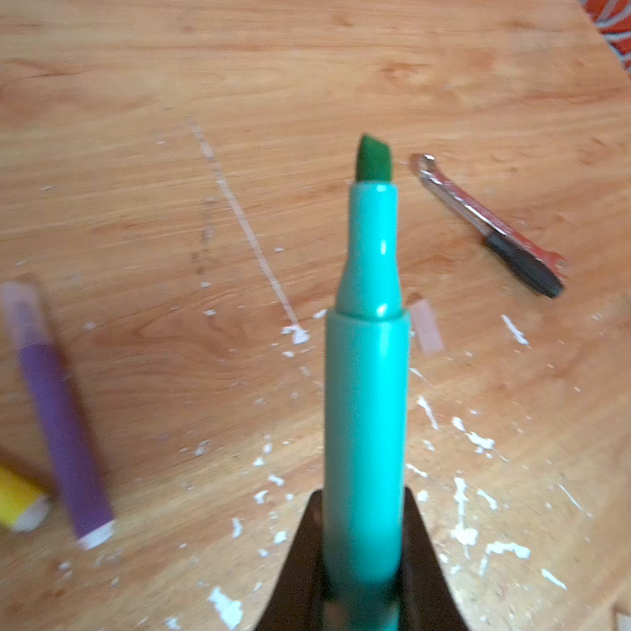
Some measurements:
- Which way, left or right, should the green pen located at [364, 384] be dragged across the image to reach the purple pen located at [57, 405]?
= left
- Imagine the robot picked up the green pen located at [364, 384] and placed it at the purple pen located at [57, 405]. Would it have moved the object closer to the camera or farther from the camera?
= farther
